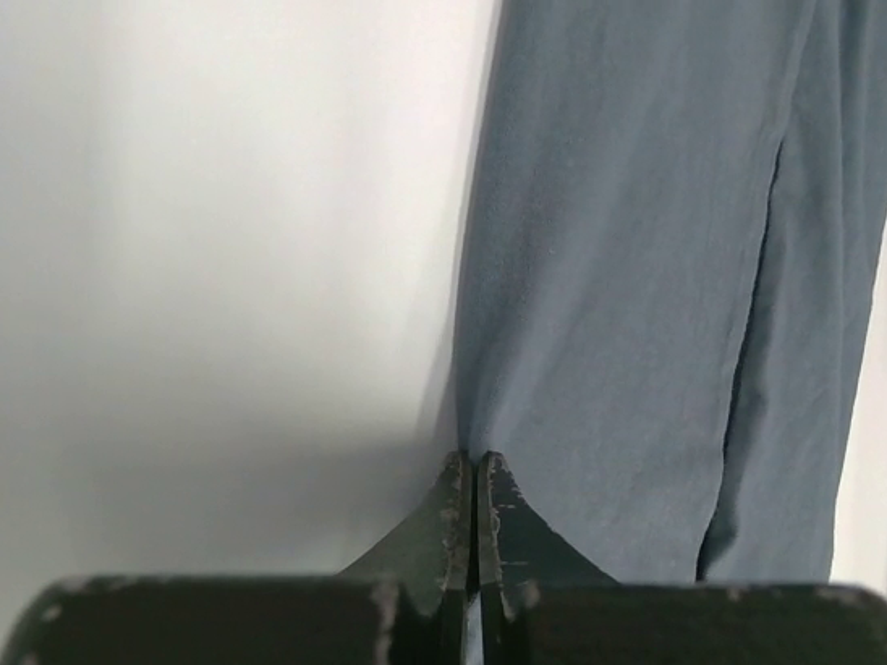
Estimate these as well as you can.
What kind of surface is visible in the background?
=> The background is a plain, smooth, whitish surface with soft shadows.
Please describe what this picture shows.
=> A dark gripper with its tips close together is at the edge of a piece of slate blue-grey fabric that lies in folds against a pale background.
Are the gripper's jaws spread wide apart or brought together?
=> Brought together
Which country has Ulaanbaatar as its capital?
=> Mongolia
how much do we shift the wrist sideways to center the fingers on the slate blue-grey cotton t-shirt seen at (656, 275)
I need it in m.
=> Probably 0.056 metres right.
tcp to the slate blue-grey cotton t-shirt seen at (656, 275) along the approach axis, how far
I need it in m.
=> 0.067 metres or so.
